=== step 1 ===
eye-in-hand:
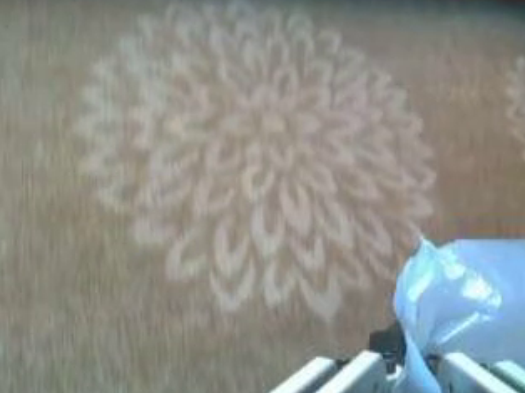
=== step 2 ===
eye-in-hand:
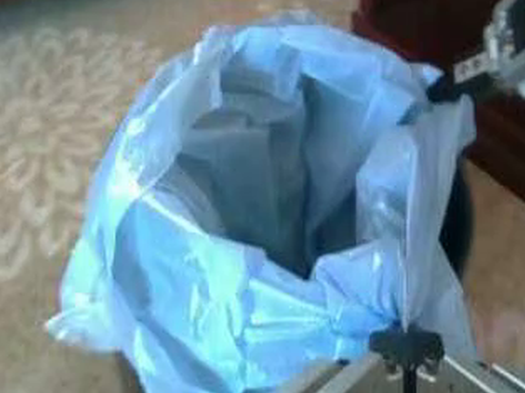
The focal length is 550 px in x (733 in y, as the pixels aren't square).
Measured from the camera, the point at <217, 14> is 104 cm away.
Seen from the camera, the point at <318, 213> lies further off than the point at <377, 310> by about 19 cm.
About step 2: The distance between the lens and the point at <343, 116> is 38 cm.
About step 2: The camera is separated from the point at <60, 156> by 78 cm.
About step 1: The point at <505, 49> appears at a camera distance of 94 cm.
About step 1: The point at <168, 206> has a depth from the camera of 60 cm.
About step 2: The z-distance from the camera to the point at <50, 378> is 57 cm.
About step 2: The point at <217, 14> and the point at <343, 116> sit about 70 cm from each other.
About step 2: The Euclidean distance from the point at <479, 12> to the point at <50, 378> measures 74 cm.
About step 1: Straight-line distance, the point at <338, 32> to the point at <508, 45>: 35 cm.
